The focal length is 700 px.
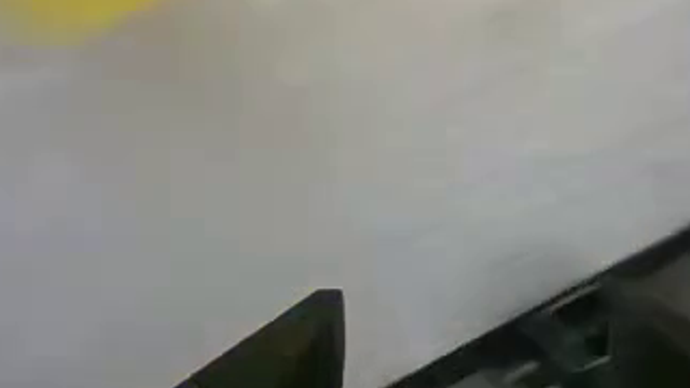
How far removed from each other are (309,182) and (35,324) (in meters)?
0.127

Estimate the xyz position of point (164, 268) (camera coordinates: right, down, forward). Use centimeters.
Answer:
(-7.5, 3.2, 30.6)

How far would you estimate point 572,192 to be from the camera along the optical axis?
0.341 meters

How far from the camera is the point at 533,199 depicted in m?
0.338

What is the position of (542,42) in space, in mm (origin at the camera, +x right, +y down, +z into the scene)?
(88, -68, 304)

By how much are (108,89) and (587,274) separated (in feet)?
0.840

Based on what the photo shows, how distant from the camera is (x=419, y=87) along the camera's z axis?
0.302 m

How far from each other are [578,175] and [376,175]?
0.104 m

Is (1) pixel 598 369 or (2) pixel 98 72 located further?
(1) pixel 598 369

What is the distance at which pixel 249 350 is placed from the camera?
85 mm

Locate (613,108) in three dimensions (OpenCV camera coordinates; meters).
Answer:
(0.130, -0.041, 0.326)

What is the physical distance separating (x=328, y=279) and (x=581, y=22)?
6.49 inches

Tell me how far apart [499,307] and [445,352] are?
0.037 m

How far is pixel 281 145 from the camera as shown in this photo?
0.297 m

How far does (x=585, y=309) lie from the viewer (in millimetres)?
378

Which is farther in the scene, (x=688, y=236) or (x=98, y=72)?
(x=688, y=236)

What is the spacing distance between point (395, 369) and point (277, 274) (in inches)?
3.45

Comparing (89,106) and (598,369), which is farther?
(598,369)

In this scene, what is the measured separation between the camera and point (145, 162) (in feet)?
0.937

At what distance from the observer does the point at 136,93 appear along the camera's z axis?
0.273 m

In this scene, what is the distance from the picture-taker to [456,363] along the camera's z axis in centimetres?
36.2
